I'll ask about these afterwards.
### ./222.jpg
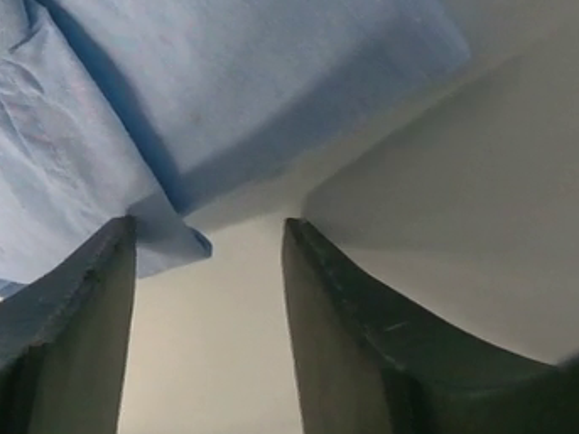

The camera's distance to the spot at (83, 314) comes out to 9.2 cm.
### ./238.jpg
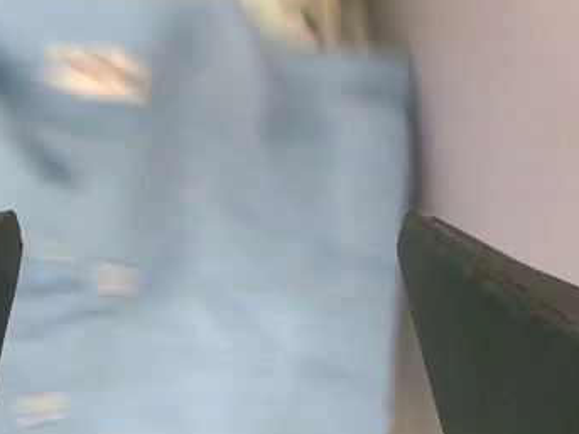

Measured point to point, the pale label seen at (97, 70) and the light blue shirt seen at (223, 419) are 18.4 cm apart.
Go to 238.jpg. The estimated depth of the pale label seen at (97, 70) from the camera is 32.8 cm.
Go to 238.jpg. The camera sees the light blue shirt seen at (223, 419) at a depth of 32.4 cm.
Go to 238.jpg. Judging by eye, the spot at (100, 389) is 31.3 cm from the camera.
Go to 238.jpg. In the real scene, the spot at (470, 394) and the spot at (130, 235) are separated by 23.2 cm, point to point.
